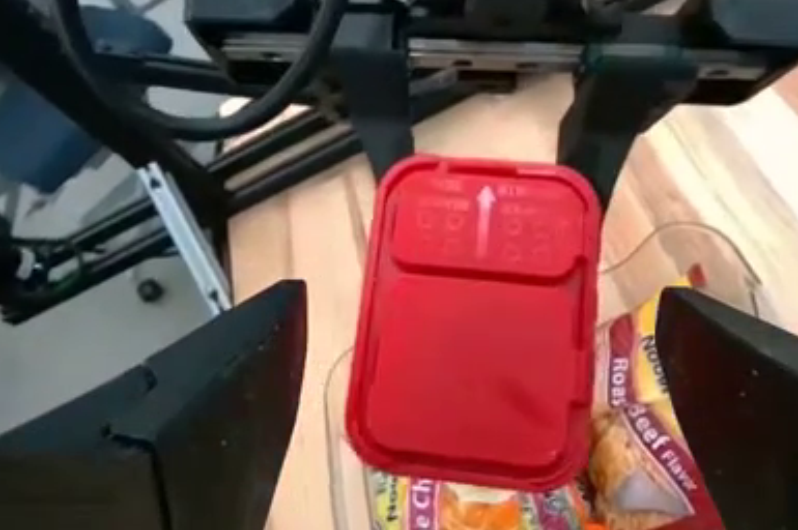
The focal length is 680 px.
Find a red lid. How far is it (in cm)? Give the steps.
Pixel: (475, 319)
Edges: (462, 482), (486, 160)
Span in the image = sqrt((486 - 462)^2 + (482 - 160)^2) = 323 px
Physical span ≈ 6.4 cm
Distance from the camera = focal length * physical span / span in the image = 680 * 6.4 / 323 = 13.5 cm
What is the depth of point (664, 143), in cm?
53.7
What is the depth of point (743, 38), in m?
0.18
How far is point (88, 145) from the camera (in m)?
1.64
